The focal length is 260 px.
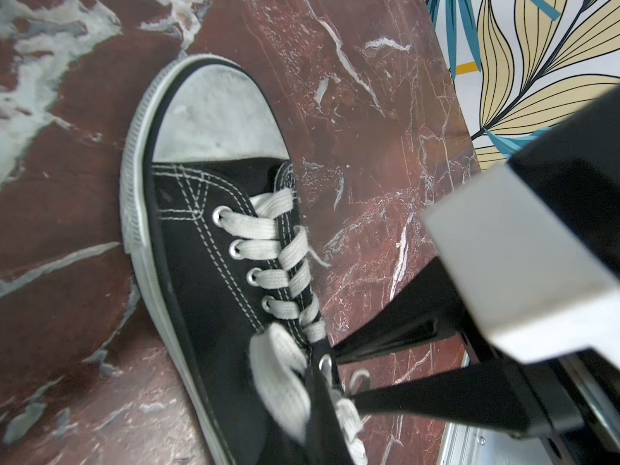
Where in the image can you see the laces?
[273, 241]

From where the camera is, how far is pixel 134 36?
0.14m

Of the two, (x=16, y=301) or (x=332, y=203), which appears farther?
(x=332, y=203)

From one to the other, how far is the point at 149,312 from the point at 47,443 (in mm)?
54

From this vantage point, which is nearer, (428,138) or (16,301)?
(16,301)

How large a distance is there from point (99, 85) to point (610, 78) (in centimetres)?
66.0

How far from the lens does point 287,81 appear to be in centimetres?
20.7

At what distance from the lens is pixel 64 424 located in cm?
10.2

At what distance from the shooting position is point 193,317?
115mm

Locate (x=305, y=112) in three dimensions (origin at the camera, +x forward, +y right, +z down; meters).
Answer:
(0.216, -0.004, -0.093)

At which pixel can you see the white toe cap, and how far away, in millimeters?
[212, 117], 118 millimeters

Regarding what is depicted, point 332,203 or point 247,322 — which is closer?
point 247,322

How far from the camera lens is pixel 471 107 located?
1.762 feet

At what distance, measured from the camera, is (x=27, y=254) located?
0.10 meters

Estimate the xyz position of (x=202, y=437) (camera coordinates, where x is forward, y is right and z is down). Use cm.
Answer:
(13.5, -5.7, 10.1)

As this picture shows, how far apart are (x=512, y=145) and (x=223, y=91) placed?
0.62m

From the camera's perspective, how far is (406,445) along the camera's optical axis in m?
0.25

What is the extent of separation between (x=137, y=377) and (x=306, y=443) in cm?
10.0

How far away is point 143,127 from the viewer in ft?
0.36
